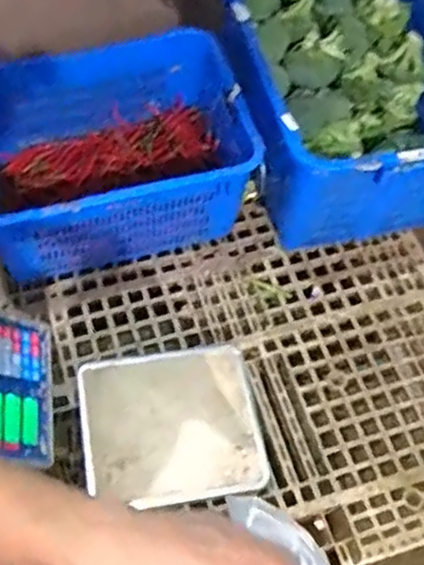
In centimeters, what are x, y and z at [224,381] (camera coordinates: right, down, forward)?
(2.2, 19.1, 131.2)

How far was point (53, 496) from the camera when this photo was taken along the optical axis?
421 mm

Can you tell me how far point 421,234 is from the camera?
1777mm

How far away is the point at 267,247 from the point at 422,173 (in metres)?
0.388

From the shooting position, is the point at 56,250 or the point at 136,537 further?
the point at 56,250

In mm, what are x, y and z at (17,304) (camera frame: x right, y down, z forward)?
(-427, 48, 1472)

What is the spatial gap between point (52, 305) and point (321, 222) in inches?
24.75

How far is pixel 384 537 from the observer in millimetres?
1286

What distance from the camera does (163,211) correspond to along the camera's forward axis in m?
1.417

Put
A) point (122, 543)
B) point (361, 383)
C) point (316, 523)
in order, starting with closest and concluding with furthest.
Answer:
point (122, 543), point (316, 523), point (361, 383)

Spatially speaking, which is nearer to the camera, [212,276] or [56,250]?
[56,250]

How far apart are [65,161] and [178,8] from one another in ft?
3.069

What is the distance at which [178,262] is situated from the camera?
1560mm

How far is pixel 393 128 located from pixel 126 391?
0.830 m

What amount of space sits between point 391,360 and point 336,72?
65.5 centimetres

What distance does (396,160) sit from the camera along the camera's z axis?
1.319m

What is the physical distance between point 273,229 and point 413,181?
34.9cm

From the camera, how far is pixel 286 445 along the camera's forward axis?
1386mm

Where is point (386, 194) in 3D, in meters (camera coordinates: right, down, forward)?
(0.353, -0.179, 1.401)

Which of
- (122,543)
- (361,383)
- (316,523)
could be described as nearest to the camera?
(122,543)

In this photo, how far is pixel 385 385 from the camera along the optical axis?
146.5 centimetres

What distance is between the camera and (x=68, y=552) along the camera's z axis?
410 millimetres

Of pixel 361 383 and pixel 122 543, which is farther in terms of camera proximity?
pixel 361 383
